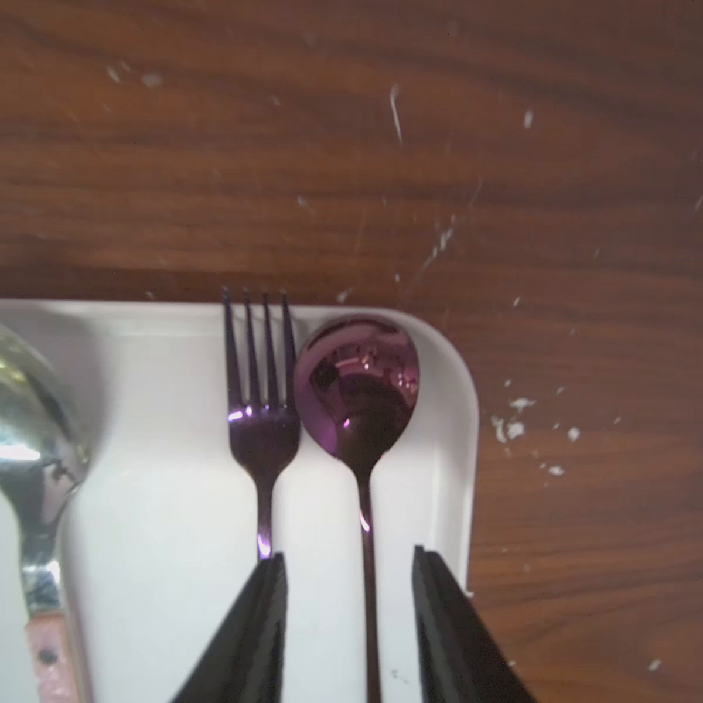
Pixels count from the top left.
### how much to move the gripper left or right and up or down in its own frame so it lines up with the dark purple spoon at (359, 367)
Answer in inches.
Right: 0.3 inches, then up: 1.3 inches.

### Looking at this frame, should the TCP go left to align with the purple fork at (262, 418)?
Yes.

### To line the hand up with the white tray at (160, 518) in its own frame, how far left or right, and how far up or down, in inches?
Left: 2.5 inches, then down: 0.9 inches.

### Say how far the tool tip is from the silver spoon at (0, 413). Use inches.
About 4.2 inches.

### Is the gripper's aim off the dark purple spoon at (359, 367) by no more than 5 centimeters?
Yes.

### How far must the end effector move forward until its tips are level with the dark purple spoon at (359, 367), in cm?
About 4.1 centimeters.

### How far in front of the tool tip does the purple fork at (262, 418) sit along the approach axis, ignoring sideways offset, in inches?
About 1.8 inches.

